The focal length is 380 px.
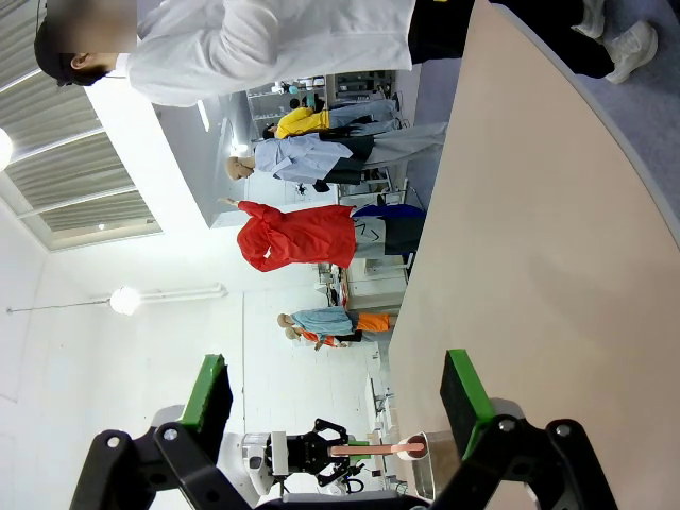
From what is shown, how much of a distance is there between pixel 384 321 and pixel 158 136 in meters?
3.44

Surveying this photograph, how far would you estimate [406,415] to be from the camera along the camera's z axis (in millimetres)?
1040

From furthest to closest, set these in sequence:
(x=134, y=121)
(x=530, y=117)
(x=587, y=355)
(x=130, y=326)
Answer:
(x=130, y=326), (x=134, y=121), (x=530, y=117), (x=587, y=355)

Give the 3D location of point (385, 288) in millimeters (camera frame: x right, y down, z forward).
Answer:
(610, 393, 5348)

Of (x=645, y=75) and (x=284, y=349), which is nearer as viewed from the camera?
(x=645, y=75)

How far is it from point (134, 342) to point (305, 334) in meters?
2.74

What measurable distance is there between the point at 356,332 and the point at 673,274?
17.453 feet

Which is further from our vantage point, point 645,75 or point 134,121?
point 134,121

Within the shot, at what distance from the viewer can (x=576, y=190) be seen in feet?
0.81

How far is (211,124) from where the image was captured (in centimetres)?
407.7

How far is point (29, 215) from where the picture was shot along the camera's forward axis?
385.9 cm

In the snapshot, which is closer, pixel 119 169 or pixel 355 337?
pixel 119 169

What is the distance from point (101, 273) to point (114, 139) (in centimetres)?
285.7

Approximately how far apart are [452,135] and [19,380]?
5098 mm

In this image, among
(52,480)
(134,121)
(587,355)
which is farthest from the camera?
(52,480)

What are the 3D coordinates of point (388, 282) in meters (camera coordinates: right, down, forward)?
(0.660, 0.307, 5.395)

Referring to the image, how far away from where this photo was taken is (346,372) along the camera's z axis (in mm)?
5704

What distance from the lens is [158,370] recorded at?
16.593 feet

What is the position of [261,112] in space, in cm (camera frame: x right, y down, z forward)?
(-115.4, -214.6, 520.7)

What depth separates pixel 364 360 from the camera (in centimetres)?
581.4

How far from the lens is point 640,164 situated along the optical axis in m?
0.18

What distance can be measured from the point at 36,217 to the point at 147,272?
6.141 feet

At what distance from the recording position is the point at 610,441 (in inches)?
8.26
